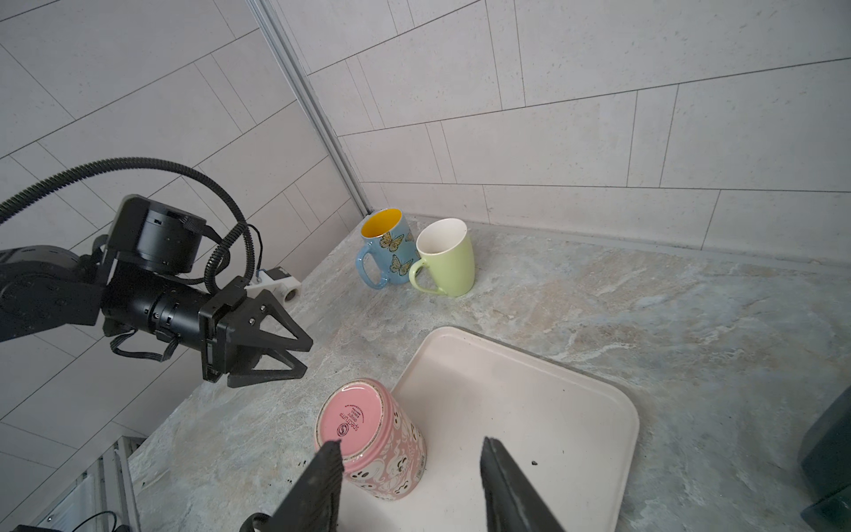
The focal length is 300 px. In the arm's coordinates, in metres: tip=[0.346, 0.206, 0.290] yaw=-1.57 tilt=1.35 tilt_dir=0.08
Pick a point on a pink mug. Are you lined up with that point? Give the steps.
Pink mug: pixel (361, 418)
Where the gripper would land if lowered straight down: below the picture
Gap right in the picture: about -0.107 m
Gap up in the picture: about 0.109 m
Picture right, in the arm's axes = (cos(yaw), sin(yaw)) = (cos(-1.57), sin(-1.57)) = (0.001, -1.000)
Picture up, in the arm's axes = (-sin(yaw), cos(yaw)) = (1.000, 0.001)
Move = gap right * picture right + gap up * picture up = -0.107 * (0.001, -1.000) + 0.109 * (1.000, 0.001) = (0.109, 0.107) m
New position = tip + move = (0.346, 0.206) + (0.109, 0.107) = (0.455, 0.313) m
Distance to move = sqrt(0.109^2 + 0.107^2) = 0.153 m
Lined up (within 0.02 m)? 0.153 >= 0.02, so no
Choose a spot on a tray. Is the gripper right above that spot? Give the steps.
Tray: pixel (474, 389)
Where the gripper would land if lowered straight down: below the picture
Gap right in the picture: about -0.006 m
Gap up in the picture: about 0.179 m
Picture right, in the arm's axes = (cos(yaw), sin(yaw)) = (cos(-1.57), sin(-1.57)) = (0.001, -1.000)
Picture up, in the arm's axes = (-sin(yaw), cos(yaw)) = (1.000, 0.001)
Move = gap right * picture right + gap up * picture up = -0.006 * (0.001, -1.000) + 0.179 * (1.000, 0.001) = (0.179, 0.006) m
New position = tip + move = (0.346, 0.206) + (0.179, 0.006) = (0.525, 0.212) m
Distance to move = sqrt(0.179^2 + 0.006^2) = 0.179 m
Lined up (within 0.02 m)? 0.179 >= 0.02, so no
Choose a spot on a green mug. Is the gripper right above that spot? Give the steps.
Green mug: pixel (453, 263)
Where the gripper would land if lowered straight down: below the picture
Gap right in the picture: about 0.007 m
Gap up in the picture: about 0.330 m
Picture right, in the arm's axes = (cos(yaw), sin(yaw)) = (cos(-1.57), sin(-1.57)) = (0.001, -1.000)
Picture up, in the arm's axes = (-sin(yaw), cos(yaw)) = (1.000, 0.001)
Move = gap right * picture right + gap up * picture up = 0.007 * (0.001, -1.000) + 0.330 * (1.000, 0.001) = (0.330, -0.007) m
New position = tip + move = (0.346, 0.206) + (0.330, -0.007) = (0.676, 0.199) m
Distance to move = sqrt(0.330^2 + (-0.007)^2) = 0.330 m
Lined up (within 0.02 m)? 0.330 >= 0.02, so no
